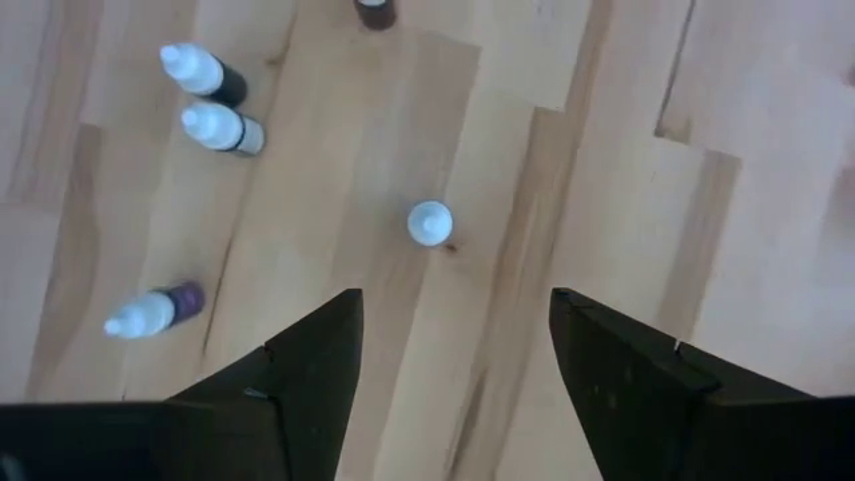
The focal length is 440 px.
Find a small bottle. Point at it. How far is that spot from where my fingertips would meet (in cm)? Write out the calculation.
Where the fingertips would meet: at (466, 313), depth ≈ 10.9 cm
Small bottle: at (218, 127), depth ≈ 16.5 cm
Ahead = object depth - fingertip depth = 16.5 - 10.9 = 5.6 cm
Right of the fingertips ≈ -8.9 cm
Down from the fingertips ≈ -6.1 cm
Straight-line distance = sqrt(ahead^2 + right^2 + down^2) = sqrt(5.6^2 + (-8.9)^2 + (-6.1)^2) = 12.2 cm
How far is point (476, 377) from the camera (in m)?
0.21
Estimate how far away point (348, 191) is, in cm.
20.5
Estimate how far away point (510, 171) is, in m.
0.20
